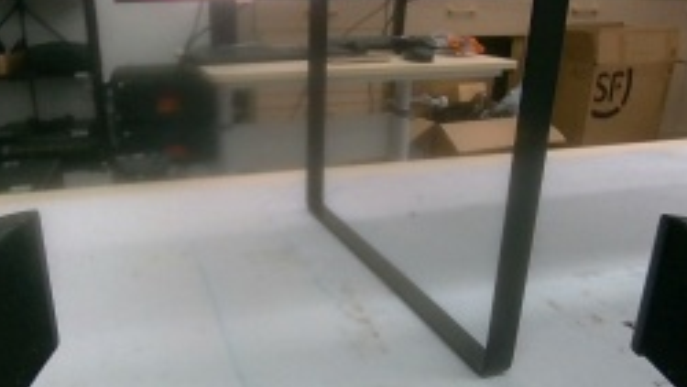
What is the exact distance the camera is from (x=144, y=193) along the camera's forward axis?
42.0 centimetres

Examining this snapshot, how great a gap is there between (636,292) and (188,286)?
0.709ft

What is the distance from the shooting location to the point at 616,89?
2058mm

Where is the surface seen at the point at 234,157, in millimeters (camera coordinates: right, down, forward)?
(-327, -105, 1763)

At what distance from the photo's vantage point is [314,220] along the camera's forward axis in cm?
37.9

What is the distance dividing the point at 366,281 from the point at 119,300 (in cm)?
12.1

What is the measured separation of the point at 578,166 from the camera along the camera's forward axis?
51.5 centimetres

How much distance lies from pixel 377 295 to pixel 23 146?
2.83m

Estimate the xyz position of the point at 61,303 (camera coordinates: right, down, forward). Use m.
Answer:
(-0.133, 0.052, 0.267)

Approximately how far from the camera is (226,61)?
4.758 feet

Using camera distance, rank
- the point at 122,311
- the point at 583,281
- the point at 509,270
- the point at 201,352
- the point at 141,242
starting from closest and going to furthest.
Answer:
the point at 509,270
the point at 201,352
the point at 122,311
the point at 583,281
the point at 141,242

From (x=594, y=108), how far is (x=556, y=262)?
1882 millimetres

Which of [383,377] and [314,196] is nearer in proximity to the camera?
[383,377]

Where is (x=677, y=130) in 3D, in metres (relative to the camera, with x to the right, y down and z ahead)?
(1.092, -0.206, 2.084)

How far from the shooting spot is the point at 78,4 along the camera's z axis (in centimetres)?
285.4

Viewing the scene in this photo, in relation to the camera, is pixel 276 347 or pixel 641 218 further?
pixel 641 218

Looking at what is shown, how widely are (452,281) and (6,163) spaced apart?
2.78m

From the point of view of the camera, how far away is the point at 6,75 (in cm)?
260.7

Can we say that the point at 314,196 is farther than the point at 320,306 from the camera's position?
Yes

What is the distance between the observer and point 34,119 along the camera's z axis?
2.91 m

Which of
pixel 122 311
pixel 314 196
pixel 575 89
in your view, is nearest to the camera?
pixel 122 311

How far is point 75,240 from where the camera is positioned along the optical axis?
0.34 m

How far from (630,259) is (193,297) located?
0.23 meters
